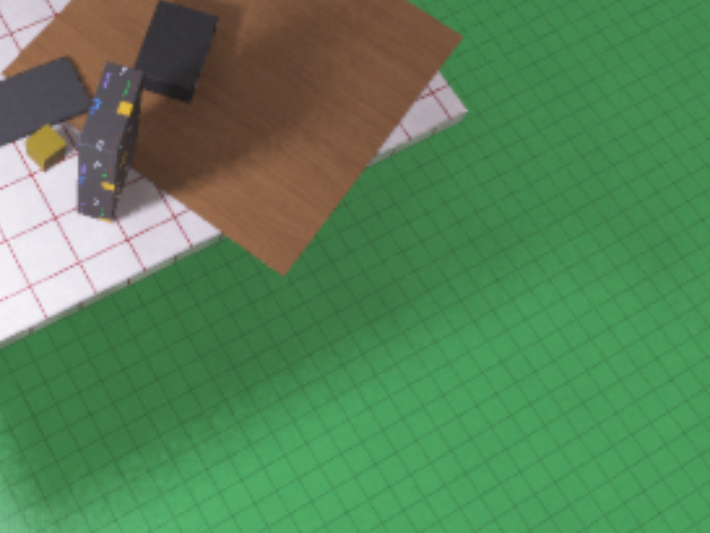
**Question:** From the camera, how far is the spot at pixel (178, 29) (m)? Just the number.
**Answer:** 1.25

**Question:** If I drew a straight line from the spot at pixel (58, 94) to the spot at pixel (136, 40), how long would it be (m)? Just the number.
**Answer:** 0.12

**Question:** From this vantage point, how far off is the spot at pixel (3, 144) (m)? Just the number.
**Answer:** 1.19

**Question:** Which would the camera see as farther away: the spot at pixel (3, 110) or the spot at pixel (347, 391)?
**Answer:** spot at pixel (347, 391)

